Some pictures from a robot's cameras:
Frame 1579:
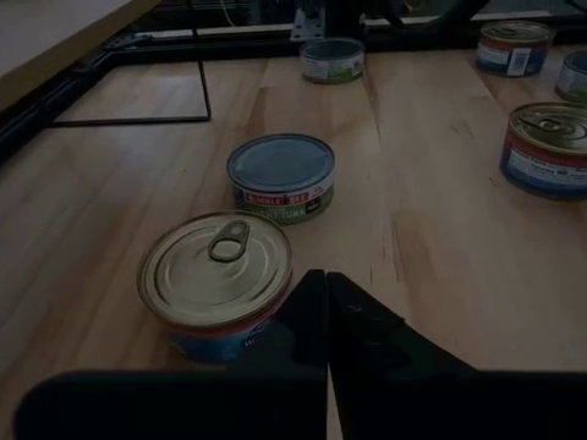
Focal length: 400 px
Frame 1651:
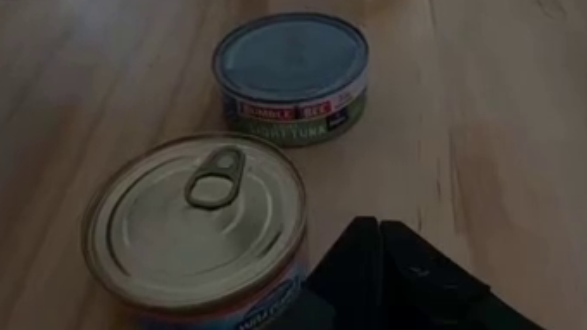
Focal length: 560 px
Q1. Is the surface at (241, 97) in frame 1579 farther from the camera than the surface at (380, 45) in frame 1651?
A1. yes

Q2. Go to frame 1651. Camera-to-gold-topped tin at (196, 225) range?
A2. 218 mm

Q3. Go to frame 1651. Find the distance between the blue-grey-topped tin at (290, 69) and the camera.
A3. 297 mm

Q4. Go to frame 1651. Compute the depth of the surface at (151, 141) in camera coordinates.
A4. 317 mm

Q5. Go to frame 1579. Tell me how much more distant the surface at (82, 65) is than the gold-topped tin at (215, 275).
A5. 349 mm

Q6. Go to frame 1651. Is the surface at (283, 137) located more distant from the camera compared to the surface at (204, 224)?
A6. yes

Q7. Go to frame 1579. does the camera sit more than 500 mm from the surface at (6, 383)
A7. no

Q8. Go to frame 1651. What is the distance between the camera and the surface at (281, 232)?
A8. 211 mm

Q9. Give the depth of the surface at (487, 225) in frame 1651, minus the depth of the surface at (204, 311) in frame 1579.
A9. 52 mm

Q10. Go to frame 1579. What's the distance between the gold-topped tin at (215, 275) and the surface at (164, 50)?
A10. 515 mm

